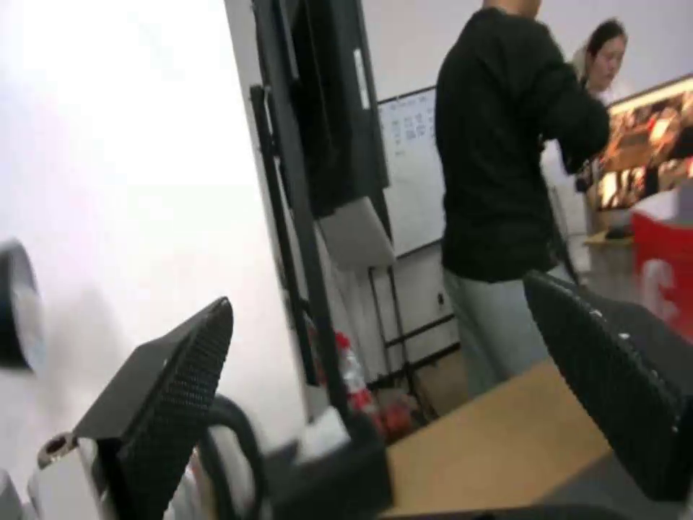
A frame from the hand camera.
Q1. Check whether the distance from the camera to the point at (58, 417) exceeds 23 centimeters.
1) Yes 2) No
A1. 1)

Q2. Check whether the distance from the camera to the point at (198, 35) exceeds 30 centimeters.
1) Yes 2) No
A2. 1)

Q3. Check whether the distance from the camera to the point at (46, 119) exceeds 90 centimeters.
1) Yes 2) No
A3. 2)

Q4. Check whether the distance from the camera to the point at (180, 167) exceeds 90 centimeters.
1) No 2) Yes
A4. 1)

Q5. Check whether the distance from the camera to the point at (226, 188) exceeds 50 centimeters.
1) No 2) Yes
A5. 2)

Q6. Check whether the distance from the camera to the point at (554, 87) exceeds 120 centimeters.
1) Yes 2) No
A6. 2)

